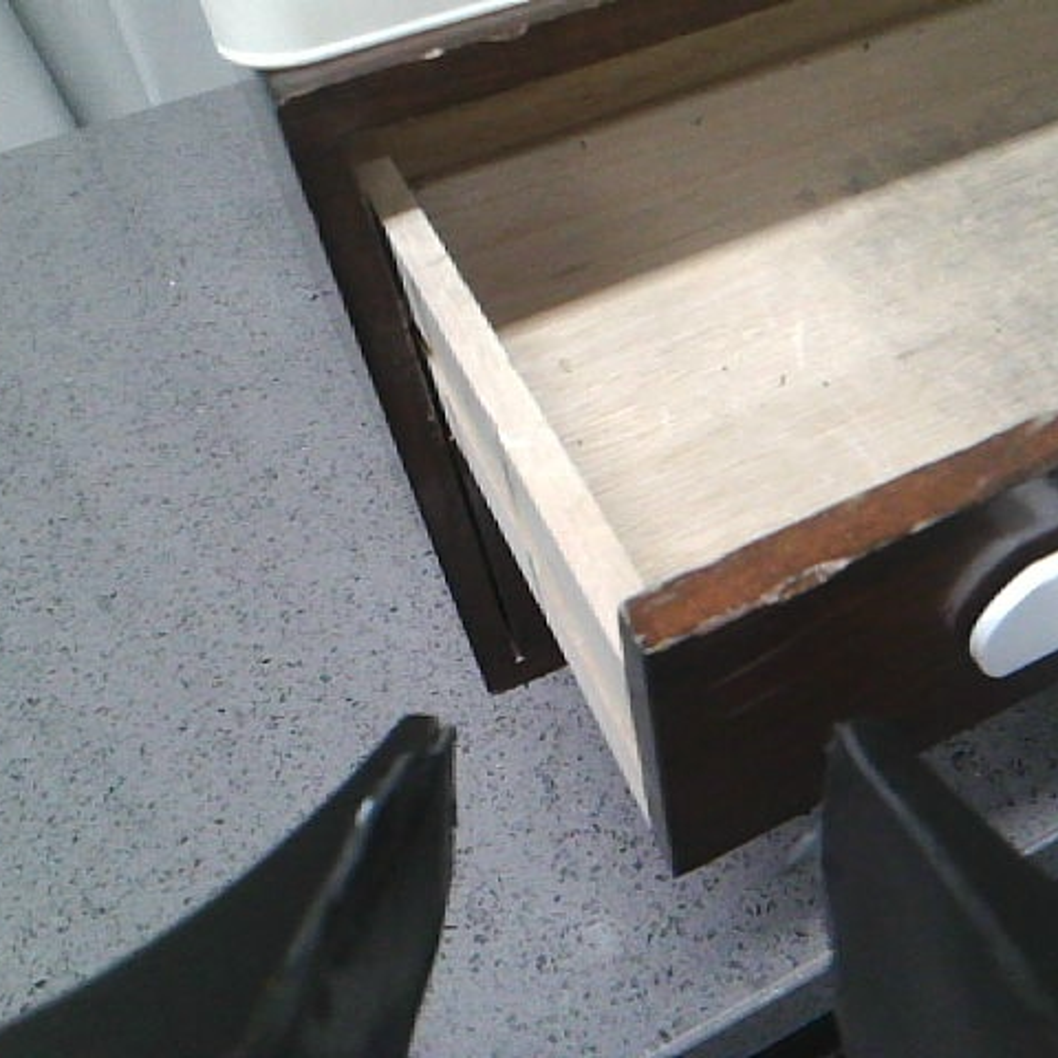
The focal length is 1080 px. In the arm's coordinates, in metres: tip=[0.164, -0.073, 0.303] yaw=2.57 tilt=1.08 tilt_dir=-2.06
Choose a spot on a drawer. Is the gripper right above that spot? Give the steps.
Drawer: pixel (816, 307)
Spot straight below the gripper: below the image
Gap right in the image: about 0.038 m
Gap up in the image: about 0.173 m
Image right, in the arm's axes = (cos(yaw), sin(yaw)) = (cos(2.57), sin(2.57)) = (-0.841, 0.541)
Image up, in the arm's axes = (-sin(yaw), cos(yaw)) = (-0.541, -0.841)
Move = gap right * image right + gap up * image up = 0.038 * (-0.841, 0.541) + 0.173 * (-0.541, -0.841) = (-0.126, -0.125) m
Target = tip + move = (0.164, -0.073) + (-0.126, -0.125) = (0.038, -0.198) m
Length of the move = sqrt((-0.126)^2 + (-0.125)^2) = 0.177 m
Lined up (within 0.02 m)? 0.177 >= 0.02, so no
